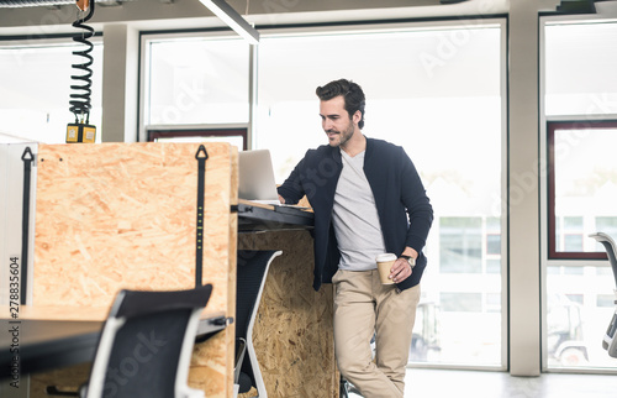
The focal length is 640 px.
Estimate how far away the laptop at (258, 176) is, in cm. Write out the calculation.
Opposite edges: (261, 149), (261, 202)
True size ≈ 21.2 cm
Size in pixels = 202 − 149 = 53 px
Distance = focal length × true size / size in pixels = 640 × 21.2 / 53 = 256.0 cm
